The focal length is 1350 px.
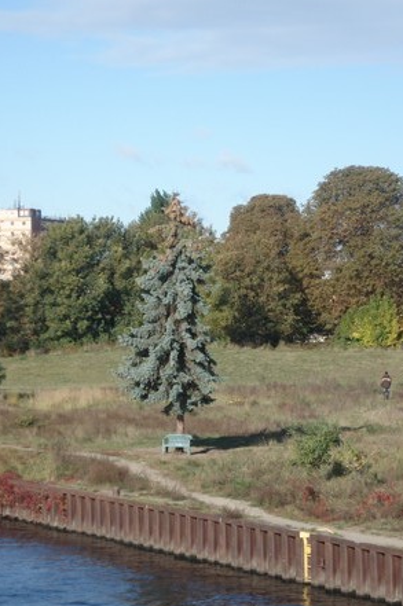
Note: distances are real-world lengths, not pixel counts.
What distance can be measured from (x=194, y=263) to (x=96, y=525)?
1419 centimetres

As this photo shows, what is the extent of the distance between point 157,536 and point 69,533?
5.49 meters

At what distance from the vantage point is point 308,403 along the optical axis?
255ft

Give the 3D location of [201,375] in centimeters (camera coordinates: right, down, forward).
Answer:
(0, 313, 5810)

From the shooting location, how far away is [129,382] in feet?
192

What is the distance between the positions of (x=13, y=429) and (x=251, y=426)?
11996 millimetres

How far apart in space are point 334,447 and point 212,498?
5.56 m

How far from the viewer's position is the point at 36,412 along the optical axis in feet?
240

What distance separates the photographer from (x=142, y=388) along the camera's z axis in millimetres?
58342

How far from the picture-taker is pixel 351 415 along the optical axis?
69507 millimetres

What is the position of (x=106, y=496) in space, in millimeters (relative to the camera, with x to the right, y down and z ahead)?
(-3445, 7040, 48986)

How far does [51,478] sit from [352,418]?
1872cm

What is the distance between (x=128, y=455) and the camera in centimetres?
5884

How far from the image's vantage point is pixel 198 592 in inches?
1536

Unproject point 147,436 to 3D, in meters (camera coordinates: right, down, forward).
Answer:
(-2.60, 6.46, 65.44)

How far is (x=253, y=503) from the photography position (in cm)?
4739

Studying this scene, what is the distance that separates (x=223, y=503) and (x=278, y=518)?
11.7 feet

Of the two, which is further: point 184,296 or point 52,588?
point 184,296

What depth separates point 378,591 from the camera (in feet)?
121

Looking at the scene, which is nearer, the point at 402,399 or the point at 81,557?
the point at 81,557

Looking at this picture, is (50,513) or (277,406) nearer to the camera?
(50,513)

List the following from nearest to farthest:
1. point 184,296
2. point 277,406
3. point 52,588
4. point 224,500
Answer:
point 52,588, point 224,500, point 184,296, point 277,406

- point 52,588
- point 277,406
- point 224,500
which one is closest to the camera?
point 52,588
